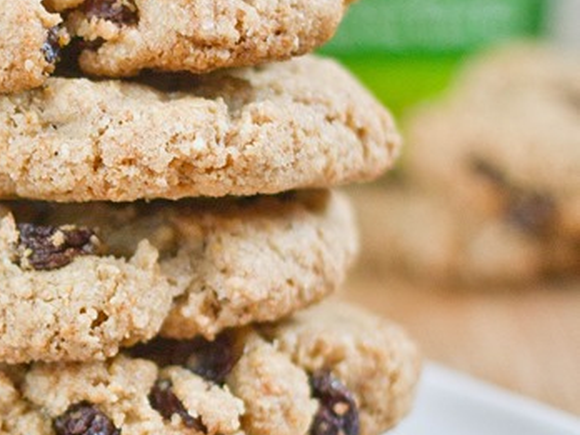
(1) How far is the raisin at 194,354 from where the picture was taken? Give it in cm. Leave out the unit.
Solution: 32.7
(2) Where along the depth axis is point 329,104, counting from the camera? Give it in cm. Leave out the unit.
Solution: 32.6
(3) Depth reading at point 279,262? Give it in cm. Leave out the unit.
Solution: 32.2
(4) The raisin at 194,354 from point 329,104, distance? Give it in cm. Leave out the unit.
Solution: 3.4
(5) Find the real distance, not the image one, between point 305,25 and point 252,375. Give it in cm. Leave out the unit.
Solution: 4.2
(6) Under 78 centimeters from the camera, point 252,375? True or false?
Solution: True
